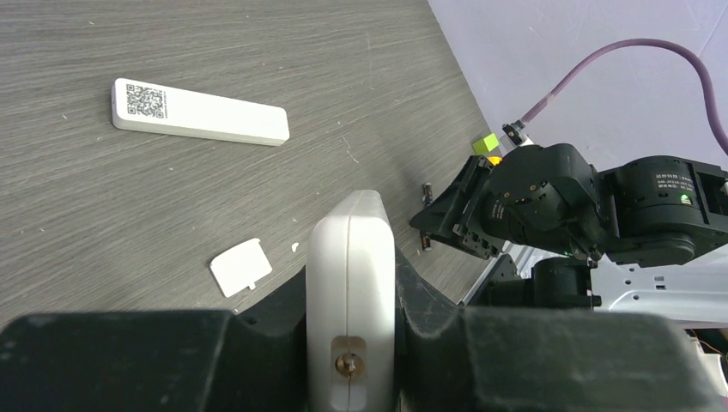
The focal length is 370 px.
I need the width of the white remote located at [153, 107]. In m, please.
0.039 meters
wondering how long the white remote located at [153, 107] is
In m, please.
0.149 meters
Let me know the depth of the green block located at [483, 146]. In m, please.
0.651 meters
